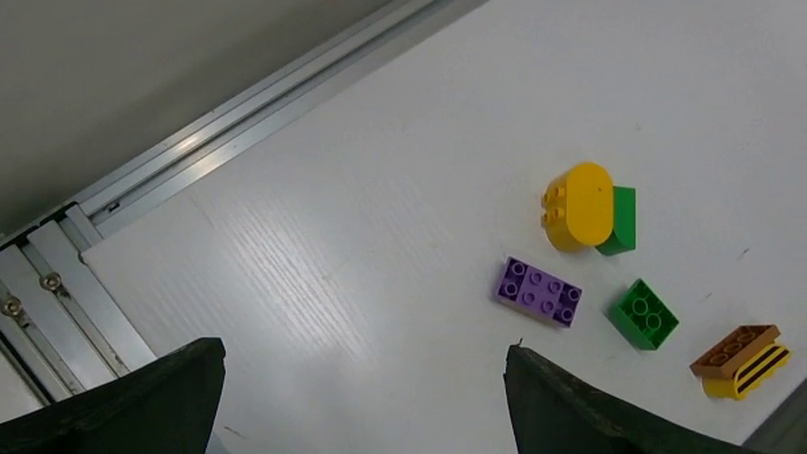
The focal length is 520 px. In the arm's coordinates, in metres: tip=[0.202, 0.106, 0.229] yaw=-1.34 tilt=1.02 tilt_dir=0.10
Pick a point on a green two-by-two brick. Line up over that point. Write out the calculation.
Green two-by-two brick: at (623, 239)
Where the gripper would land: (307, 357)
Offset right in the picture ≈ 0.228 m
Offset up in the picture ≈ 0.089 m
Picture right, in the arm's axes = (cos(yaw), sin(yaw)) = (cos(-1.34), sin(-1.34)) = (0.229, -0.973)
Picture up, in the arm's axes = (-sin(yaw), cos(yaw)) = (0.973, 0.229)
Move = offset right × picture right + offset up × picture up = 0.228 × (0.229, -0.973) + 0.089 × (0.973, 0.229) = (0.139, -0.201) m
Target = tip + move = (0.202, 0.106) + (0.139, -0.201) = (0.341, -0.095) m
Distance to move = √(0.139² + (-0.201)²) = 0.244 m
Lined up to begin with (within 0.02 m)? 0.244 ≥ 0.02, so no
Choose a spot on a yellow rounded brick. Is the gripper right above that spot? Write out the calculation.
Yellow rounded brick: at (578, 219)
Where the gripper would land: (307, 357)
Offset right in the picture ≈ 0.191 m
Offset up in the picture ≈ 0.102 m
Picture right, in the arm's axes = (cos(yaw), sin(yaw)) = (cos(-1.34), sin(-1.34)) = (0.229, -0.973)
Picture up, in the arm's axes = (-sin(yaw), cos(yaw)) = (0.973, 0.229)
Move = offset right × picture right + offset up × picture up = 0.191 × (0.229, -0.973) + 0.102 × (0.973, 0.229) = (0.143, -0.162) m
Target = tip + move = (0.202, 0.106) + (0.143, -0.162) = (0.345, -0.056) m
Distance to move = √(0.143² + (-0.162)²) = 0.216 m
Lined up (within 0.02 m)? 0.216 ≥ 0.02, so no
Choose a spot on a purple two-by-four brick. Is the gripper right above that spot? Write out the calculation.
Purple two-by-four brick: at (528, 288)
Where the gripper would land: (307, 357)
Offset right in the picture ≈ 0.158 m
Offset up in the picture ≈ 0.051 m
Picture right, in the arm's axes = (cos(yaw), sin(yaw)) = (cos(-1.34), sin(-1.34)) = (0.229, -0.973)
Picture up, in the arm's axes = (-sin(yaw), cos(yaw)) = (0.973, 0.229)
Move = offset right × picture right + offset up × picture up = 0.158 × (0.229, -0.973) + 0.051 × (0.973, 0.229) = (0.086, -0.142) m
Target = tip + move = (0.202, 0.106) + (0.086, -0.142) = (0.288, -0.036) m
Distance to move = √(0.086² + (-0.142)²) = 0.166 m
Lined up (within 0.02 m)? 0.166 ≥ 0.02, so no
